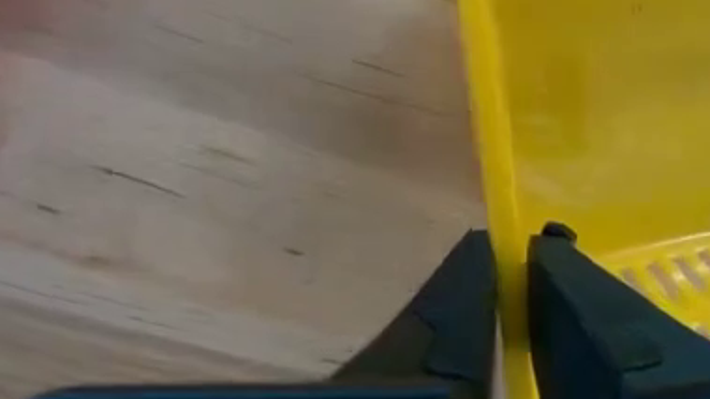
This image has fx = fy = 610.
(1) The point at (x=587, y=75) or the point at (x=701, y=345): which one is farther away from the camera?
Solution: point at (x=587, y=75)
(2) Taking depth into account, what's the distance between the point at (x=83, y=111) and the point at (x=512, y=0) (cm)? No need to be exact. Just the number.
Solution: 10
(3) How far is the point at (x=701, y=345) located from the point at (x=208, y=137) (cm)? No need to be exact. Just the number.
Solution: 12
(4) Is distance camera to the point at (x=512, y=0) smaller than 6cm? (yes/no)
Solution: no
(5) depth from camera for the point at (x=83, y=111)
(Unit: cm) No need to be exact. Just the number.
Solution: 15
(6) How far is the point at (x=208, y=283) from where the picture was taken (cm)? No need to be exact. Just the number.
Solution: 16
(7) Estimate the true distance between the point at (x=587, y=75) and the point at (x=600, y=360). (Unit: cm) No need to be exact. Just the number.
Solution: 10
